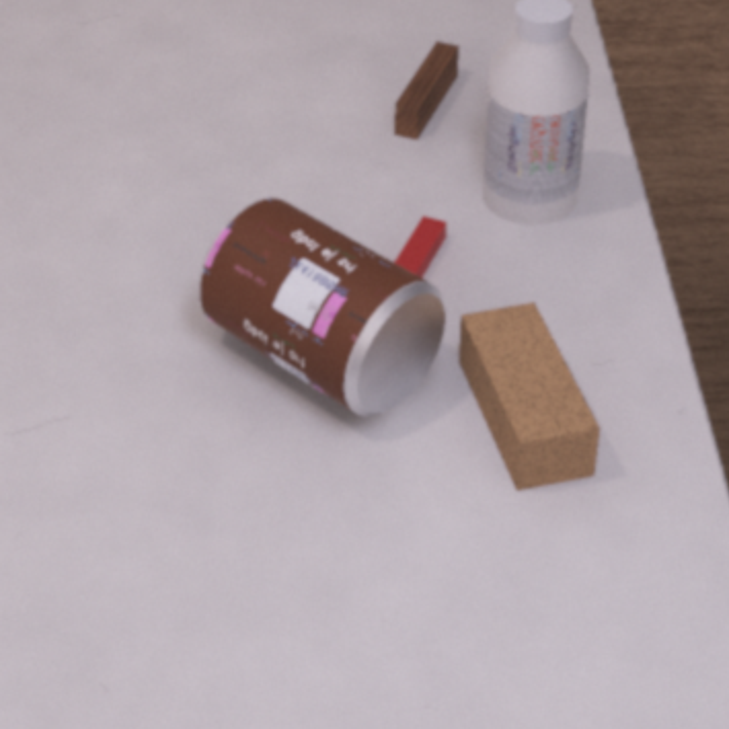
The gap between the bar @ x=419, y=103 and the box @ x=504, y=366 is 19.6 cm.
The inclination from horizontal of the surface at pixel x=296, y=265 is 23 deg.
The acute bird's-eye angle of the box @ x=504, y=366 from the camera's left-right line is 75 deg.
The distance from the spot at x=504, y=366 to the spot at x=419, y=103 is 24.5 cm.
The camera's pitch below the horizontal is 43 deg.
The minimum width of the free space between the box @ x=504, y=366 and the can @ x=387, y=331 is 0.9 cm.
